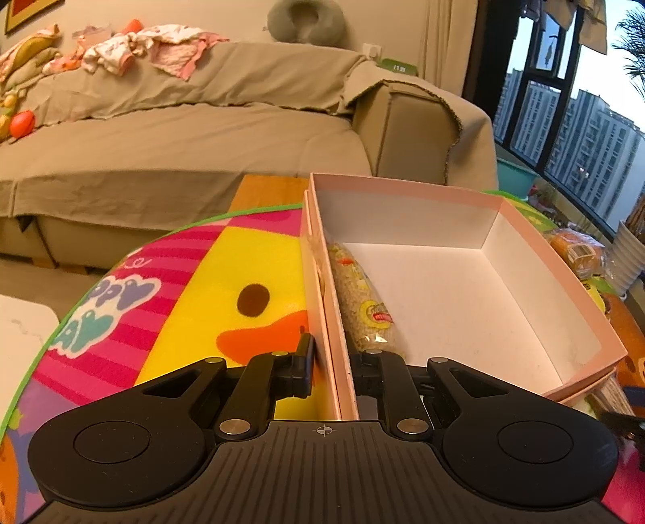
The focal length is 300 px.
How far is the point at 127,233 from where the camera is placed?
69.3 centimetres

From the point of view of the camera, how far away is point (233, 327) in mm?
184

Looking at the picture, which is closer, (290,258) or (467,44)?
(290,258)

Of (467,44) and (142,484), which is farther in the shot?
(467,44)

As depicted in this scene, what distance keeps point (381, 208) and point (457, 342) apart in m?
0.12

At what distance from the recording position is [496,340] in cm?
19.5

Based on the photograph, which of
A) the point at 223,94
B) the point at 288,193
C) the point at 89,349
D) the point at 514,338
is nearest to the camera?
the point at 89,349

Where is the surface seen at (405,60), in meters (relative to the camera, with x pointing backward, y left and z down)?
(-1.110, -0.376, -0.934)

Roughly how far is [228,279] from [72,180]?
0.75 meters

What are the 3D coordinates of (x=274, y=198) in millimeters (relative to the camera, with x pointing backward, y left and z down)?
(-337, 56, -76)

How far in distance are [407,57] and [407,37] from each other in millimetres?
101

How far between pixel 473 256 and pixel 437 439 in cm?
25.1

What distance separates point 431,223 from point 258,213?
6.67 inches

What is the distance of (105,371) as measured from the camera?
0.14m

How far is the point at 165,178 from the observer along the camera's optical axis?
0.61 meters

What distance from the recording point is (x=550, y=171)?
2.09 meters

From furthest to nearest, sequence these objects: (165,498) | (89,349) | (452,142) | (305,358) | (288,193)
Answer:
(452,142)
(288,193)
(89,349)
(305,358)
(165,498)

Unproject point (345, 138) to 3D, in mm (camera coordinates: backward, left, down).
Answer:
(-768, -61, -342)

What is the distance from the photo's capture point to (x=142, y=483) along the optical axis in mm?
36

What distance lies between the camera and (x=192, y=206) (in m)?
0.66

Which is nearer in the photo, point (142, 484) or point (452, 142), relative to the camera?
point (142, 484)

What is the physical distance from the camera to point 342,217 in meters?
0.25

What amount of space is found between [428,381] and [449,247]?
0.21 metres
